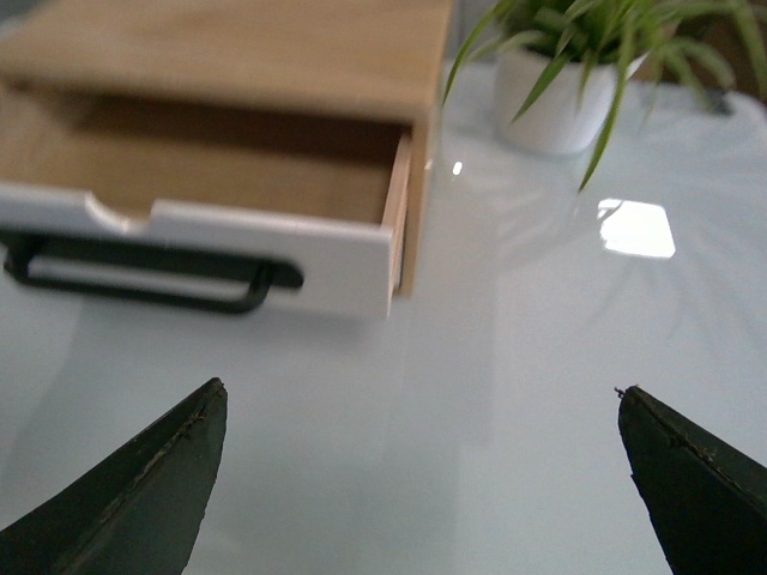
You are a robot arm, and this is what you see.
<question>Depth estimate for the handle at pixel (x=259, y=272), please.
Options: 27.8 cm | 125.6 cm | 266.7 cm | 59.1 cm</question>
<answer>27.8 cm</answer>
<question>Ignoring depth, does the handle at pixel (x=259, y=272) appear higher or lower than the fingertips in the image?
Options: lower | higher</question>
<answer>higher</answer>
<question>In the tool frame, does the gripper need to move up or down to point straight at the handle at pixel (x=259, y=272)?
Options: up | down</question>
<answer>down</answer>
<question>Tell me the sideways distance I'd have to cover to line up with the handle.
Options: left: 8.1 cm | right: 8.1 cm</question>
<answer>left: 8.1 cm</answer>
